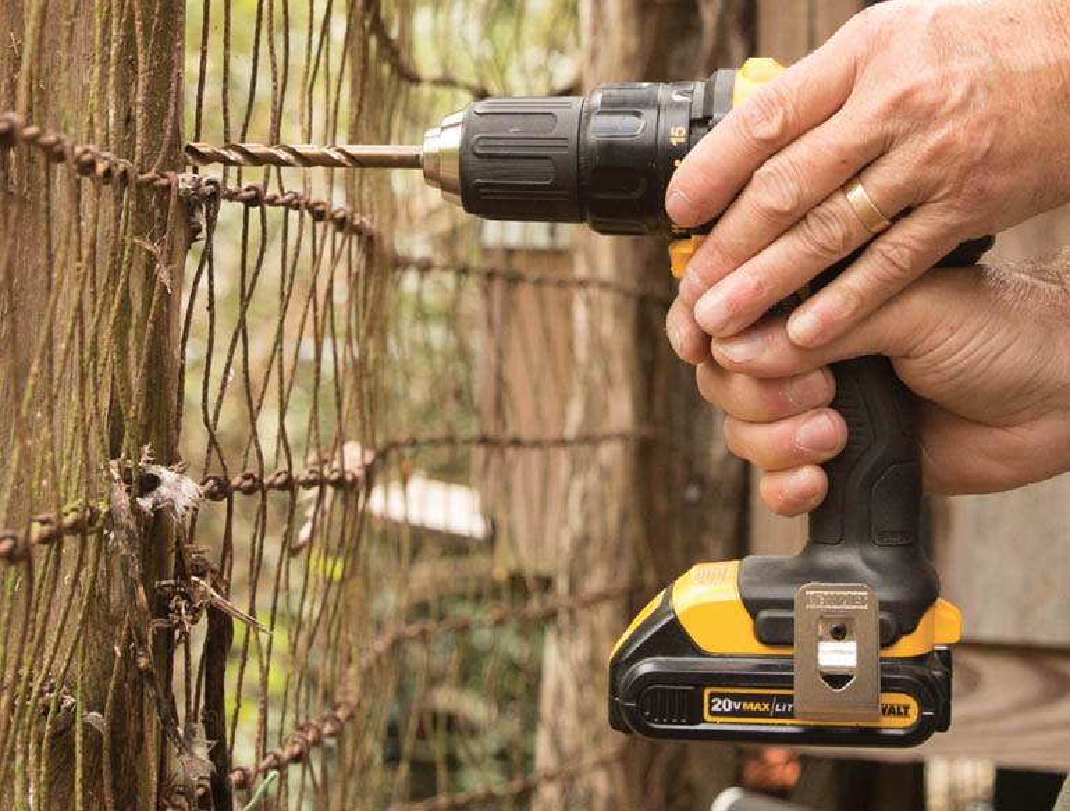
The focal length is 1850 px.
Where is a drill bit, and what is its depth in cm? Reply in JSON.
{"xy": [305, 155], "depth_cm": 52.7}
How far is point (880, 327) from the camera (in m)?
0.54
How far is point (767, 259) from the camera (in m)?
0.52
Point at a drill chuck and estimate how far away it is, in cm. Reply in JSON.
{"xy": [576, 153], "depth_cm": 53.7}
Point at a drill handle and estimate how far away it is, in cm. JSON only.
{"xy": [877, 448], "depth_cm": 55.8}
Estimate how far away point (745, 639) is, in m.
0.56
